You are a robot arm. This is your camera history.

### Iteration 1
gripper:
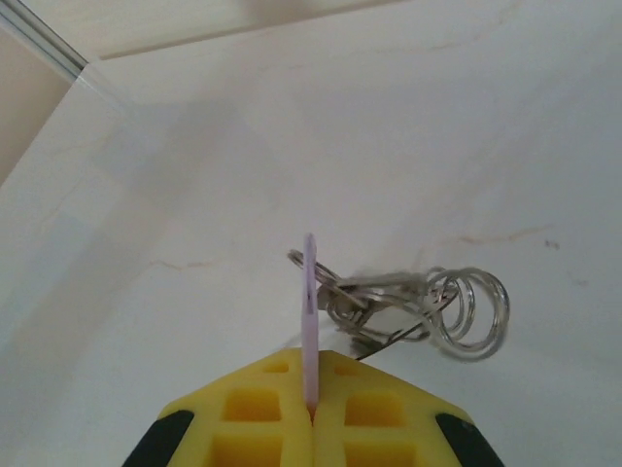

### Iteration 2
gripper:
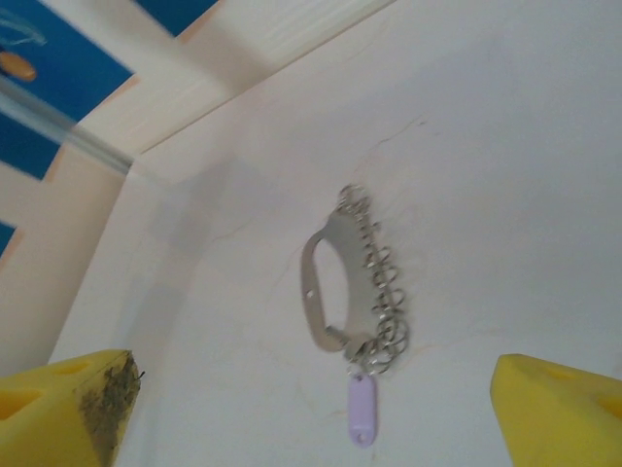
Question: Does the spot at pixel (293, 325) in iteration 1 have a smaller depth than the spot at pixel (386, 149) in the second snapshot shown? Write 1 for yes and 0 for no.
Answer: 1

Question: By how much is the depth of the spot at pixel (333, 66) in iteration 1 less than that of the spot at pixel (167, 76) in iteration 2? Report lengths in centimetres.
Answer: 32.4

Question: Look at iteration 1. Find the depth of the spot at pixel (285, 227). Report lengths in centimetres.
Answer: 28.7

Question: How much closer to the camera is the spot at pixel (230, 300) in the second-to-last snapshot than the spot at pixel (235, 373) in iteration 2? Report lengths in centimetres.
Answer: 9.3

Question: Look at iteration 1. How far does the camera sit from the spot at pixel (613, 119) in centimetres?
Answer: 21.6

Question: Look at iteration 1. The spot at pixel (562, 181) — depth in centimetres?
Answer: 21.3

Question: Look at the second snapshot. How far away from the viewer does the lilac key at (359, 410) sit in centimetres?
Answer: 27.6

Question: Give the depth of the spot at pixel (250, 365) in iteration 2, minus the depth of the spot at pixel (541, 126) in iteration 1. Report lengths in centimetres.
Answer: 13.1

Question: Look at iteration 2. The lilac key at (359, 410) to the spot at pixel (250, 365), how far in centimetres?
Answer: 12.7

